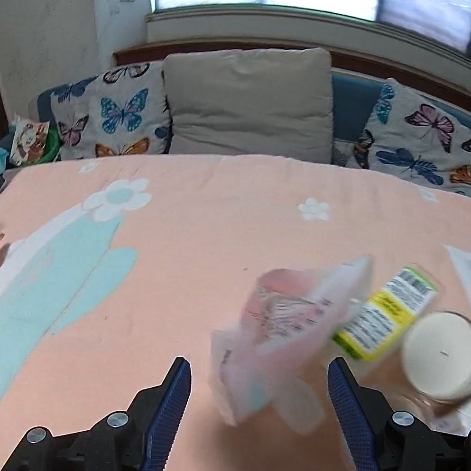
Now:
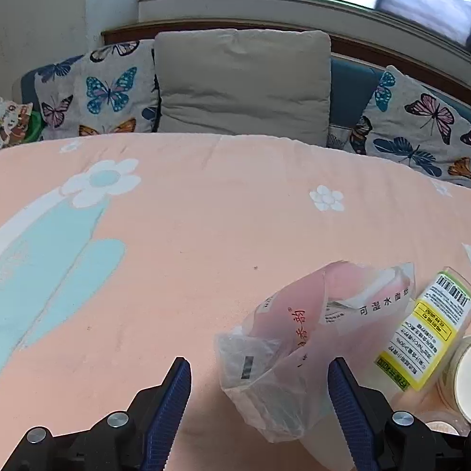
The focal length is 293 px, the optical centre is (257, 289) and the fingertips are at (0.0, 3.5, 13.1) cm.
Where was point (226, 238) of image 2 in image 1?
[222, 245]
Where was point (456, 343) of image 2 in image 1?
[413, 326]
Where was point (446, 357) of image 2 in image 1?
[401, 338]
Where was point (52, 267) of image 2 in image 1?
[76, 270]
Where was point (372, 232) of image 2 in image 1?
[353, 237]
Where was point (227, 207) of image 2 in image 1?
[224, 219]
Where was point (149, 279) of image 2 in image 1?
[157, 279]
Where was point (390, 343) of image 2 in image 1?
[346, 324]
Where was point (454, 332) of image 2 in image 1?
[410, 316]
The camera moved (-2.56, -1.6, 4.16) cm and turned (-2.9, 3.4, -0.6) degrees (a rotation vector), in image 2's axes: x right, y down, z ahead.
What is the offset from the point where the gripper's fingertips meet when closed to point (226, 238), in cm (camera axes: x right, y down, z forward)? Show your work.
Match in image 1: (222, 245)
Lens distortion: small
Without the rotation = (222, 245) rotated by (2.9, -3.4, 0.6) degrees = (204, 229)
Disparity in x = 204 - 226 = -22 px
Pixels from centre = 204 - 257 = -53 px
Depth = (focal length * move right - pixels from centre * move ahead) / disparity = (293 * (-2.56) - (-53) * 4.16) / (-22) = (-750.08 - (-220.48)) / (-22) = -529.6 / (-22) = 24.1 cm
Right of the camera = (x - centre x) * depth / focal length = (226 - 257) * 24.1 / 293 = -2.5 cm
Down from the camera = (y - centre y) * depth / focal length = (238 - 289) * 24.1 / 293 = -4.2 cm
Offset = (right, down, depth) - fingertips = (-2.5, -4.2, 24.1) - (0.0, 3.5, 13.1) = (-2.5, -7.7, 11.0) cm
Would the fingertips close on that exact spot? no
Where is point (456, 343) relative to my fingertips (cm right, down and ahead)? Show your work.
Match in image 1: (413, 326)
Lens distortion: too large to triangulate
Depth by eye: about 15.1 cm
Right of the camera: about 12.5 cm
Down from the camera: about 3.4 cm
Offset = (right, down, depth) - fingertips = (12.5, 3.4, 15.1) - (0.0, 3.5, 13.1) = (12.5, -0.1, 2.0) cm
Would the fingertips close on that exact spot? no
